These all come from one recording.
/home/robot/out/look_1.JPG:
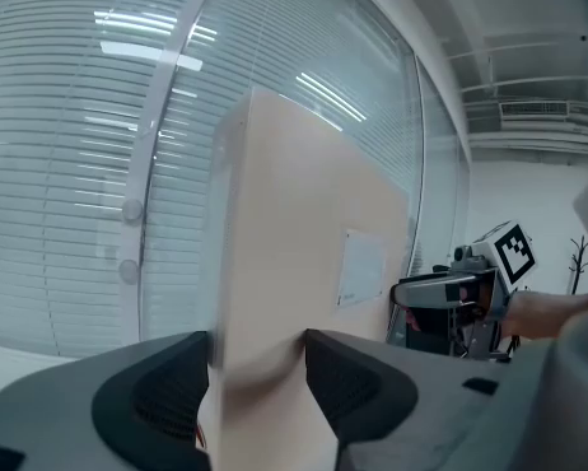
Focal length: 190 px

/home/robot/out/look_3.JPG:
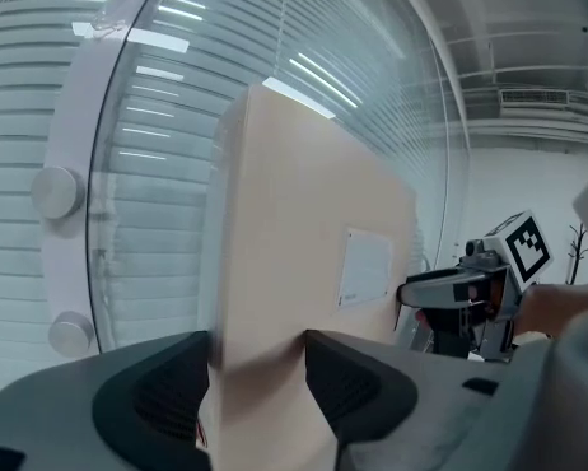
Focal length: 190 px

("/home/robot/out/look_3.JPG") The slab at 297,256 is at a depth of 0.097 m.
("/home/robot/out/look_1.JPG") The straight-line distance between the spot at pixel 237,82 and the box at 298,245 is 0.414 m.
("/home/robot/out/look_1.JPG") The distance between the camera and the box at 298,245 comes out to 0.097 m.
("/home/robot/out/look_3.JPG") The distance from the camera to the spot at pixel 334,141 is 0.106 m.
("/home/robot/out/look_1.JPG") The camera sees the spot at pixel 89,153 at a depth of 0.187 m.
